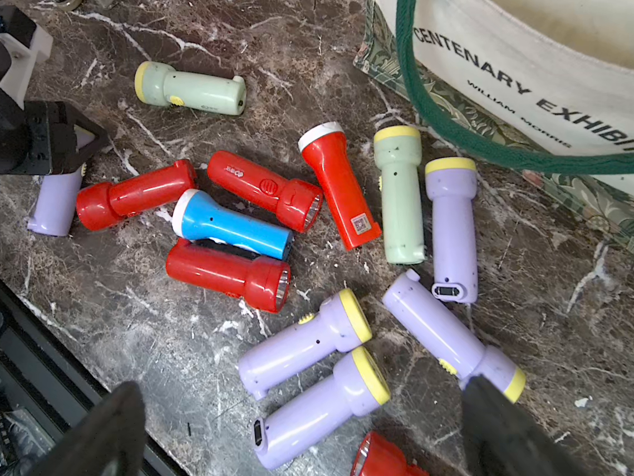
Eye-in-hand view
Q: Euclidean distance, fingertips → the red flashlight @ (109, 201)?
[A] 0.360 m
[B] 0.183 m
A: [A] 0.360 m
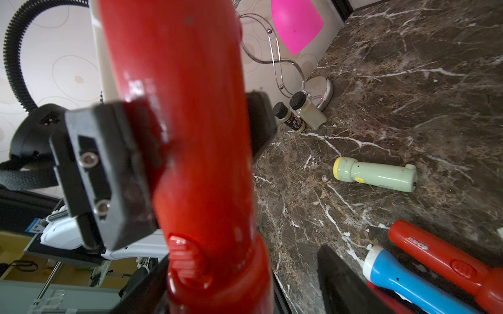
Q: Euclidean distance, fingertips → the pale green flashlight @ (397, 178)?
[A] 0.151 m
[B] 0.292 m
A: [B] 0.292 m
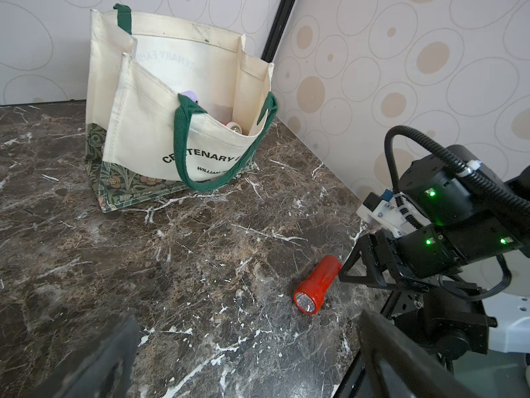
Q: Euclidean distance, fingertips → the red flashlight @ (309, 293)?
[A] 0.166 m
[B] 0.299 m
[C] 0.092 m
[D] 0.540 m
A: [B] 0.299 m
